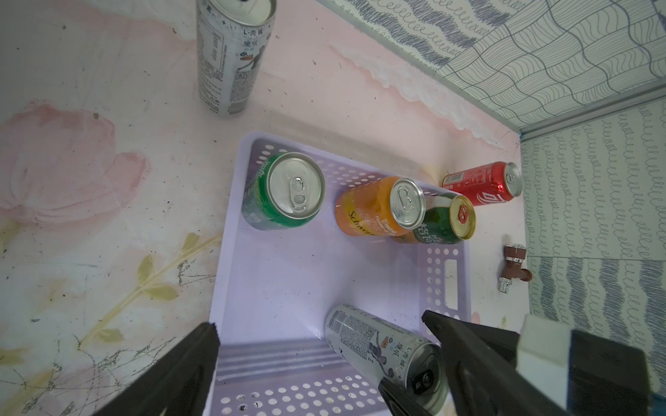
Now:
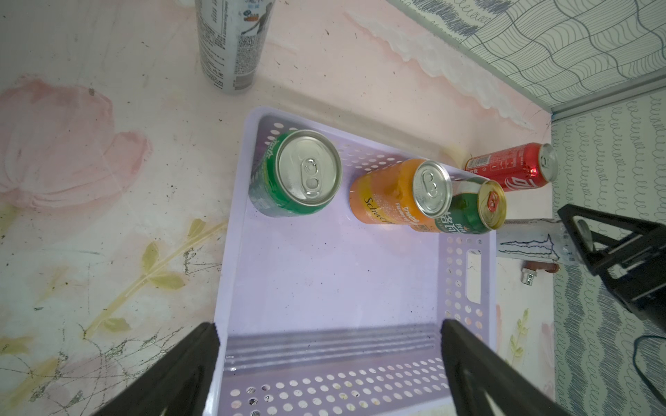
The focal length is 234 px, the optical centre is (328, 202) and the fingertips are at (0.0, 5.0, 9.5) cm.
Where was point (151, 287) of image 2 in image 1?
[145, 299]
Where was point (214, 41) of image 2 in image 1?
[213, 74]
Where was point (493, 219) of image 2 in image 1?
[463, 231]
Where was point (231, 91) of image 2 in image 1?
[226, 115]
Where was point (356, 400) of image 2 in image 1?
[342, 404]
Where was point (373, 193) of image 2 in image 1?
[356, 207]
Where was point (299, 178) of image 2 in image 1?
[287, 194]
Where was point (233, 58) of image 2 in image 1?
[229, 89]
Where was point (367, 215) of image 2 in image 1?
[351, 227]
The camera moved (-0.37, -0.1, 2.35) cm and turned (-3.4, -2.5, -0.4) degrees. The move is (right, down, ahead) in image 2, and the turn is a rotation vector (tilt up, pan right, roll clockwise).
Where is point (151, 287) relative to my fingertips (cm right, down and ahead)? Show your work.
Match in image 1: (145, 299)
Lens distortion: small
Corrected for the turn = (145, 299) rotated by (3.4, 2.5, 0.4) degrees = (164, 279)
Parallax in x = 164 - 151 = 13 px
Pixels from centre = 164 - 328 = -164 px
Depth = (focal length * move right - pixels from centre * move ahead) / parallax = (234 * (-0.37) - (-164) * 2.35) / 13 = (-86.58 - (-385.4)) / 13 = 298.82 / 13 = 23.0 cm
Right of the camera: about -17.5 cm
Down from the camera: about 7.8 cm
From the fingertips = (right, down, depth) - fingertips = (-17.5, 7.8, 23.0) - (0.0, 5.0, 9.5) = (-17.5, 2.8, 13.5) cm
Would the fingertips close on that exact spot? no
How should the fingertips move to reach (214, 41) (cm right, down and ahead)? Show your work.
Match in image 1: (213, 74)
Lens distortion: small
Corrected for the turn = (213, 74) rotated by (3.4, 2.5, 0.4) degrees = (223, 57)
Parallax in y = 57 - 41 = 16 px
Pixels from centre = 57 - 202 = -145 px
Depth = (focal length * move down - pixels from centre * move ahead) / parallax = (234 * (-0.1) - (-145) * 2.35) / 16 = (-23.4 - (-340.75)) / 16 = 317.35 / 16 = 19.8 cm
Right of the camera: about -9.7 cm
Down from the camera: about -12.8 cm
From the fingertips = (right, down, depth) - fingertips = (-9.7, -12.8, 19.8) - (0.0, 5.0, 9.5) = (-9.7, -17.8, 10.3) cm
Would the fingertips close on that exact spot? no
